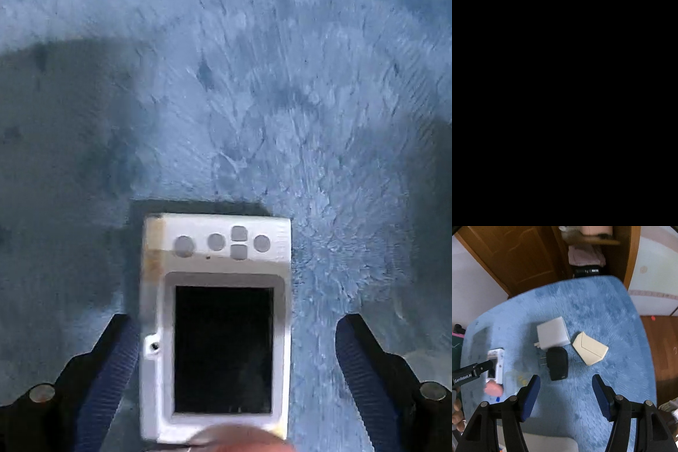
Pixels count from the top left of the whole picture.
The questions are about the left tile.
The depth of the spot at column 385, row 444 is 69 millimetres.
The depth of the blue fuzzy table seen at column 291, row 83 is 161 millimetres.
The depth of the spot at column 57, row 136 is 151 millimetres.
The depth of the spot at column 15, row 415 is 63 millimetres.
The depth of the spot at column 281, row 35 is 165 millimetres.
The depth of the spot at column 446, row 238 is 157 millimetres.
